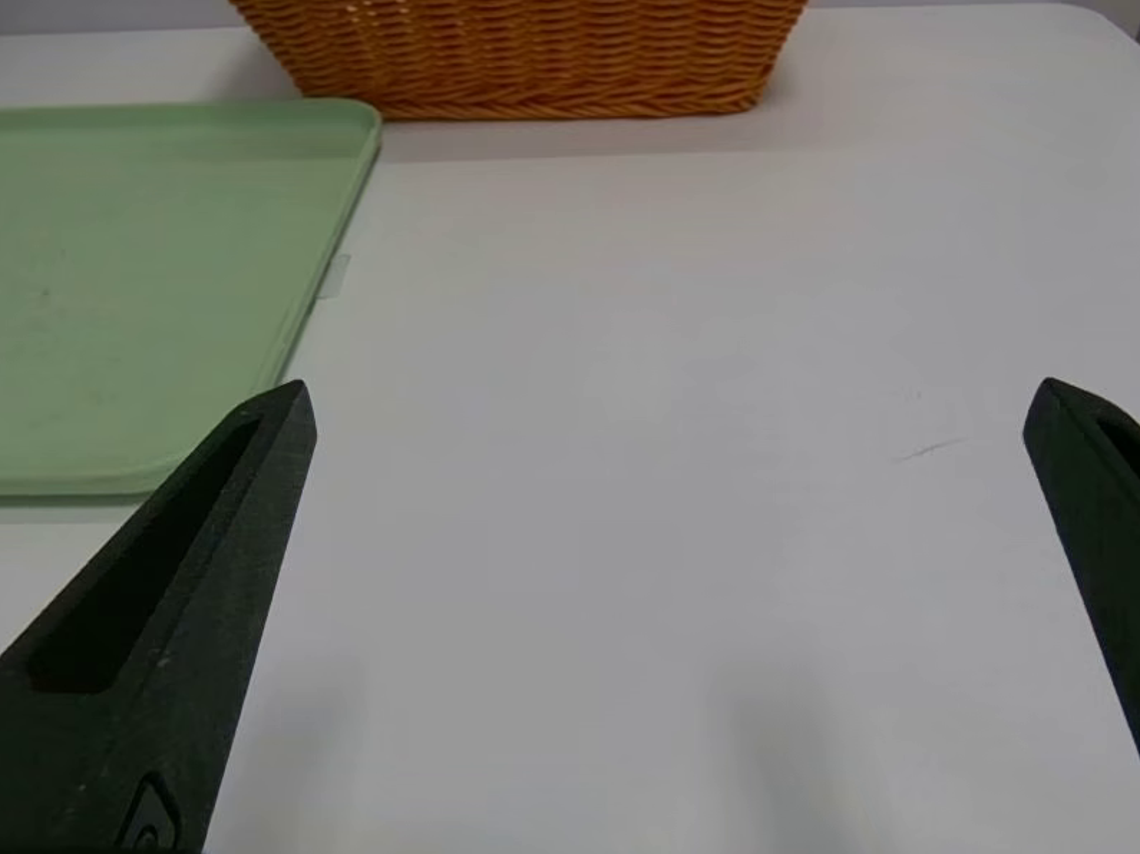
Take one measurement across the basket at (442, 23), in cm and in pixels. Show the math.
Actual span ≈ 24.1 cm
Opposite edges: (248, 23), (793, 23)
Apparent span = 793 - 248 = 545 px
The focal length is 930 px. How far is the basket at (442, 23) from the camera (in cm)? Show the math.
Depth = focal length × actual span / apparent span = 930 × 24.1 / 545 = 41.1 cm
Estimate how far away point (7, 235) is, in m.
0.373
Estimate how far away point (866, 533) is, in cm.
24.4
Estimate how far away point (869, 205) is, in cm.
37.4
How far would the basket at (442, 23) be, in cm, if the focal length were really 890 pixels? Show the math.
Depth = focal length × actual span / apparent span = 890 × 24.1 / 545 = 39.4 cm
